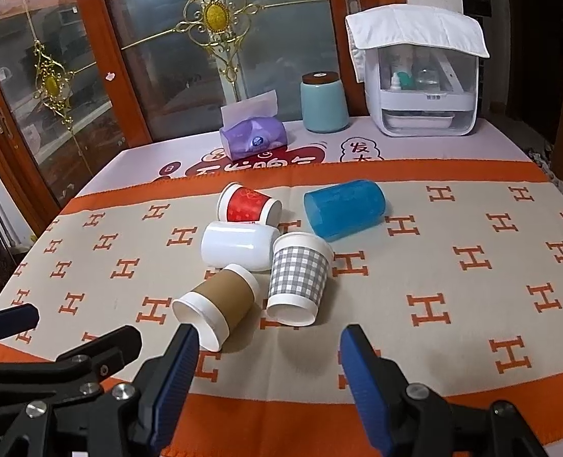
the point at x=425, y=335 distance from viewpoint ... 300 millimetres
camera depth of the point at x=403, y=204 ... 478 millimetres
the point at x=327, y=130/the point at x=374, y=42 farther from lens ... the point at x=327, y=130
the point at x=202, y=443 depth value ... 244 millimetres
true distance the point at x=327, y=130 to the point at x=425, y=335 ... 553 millimetres
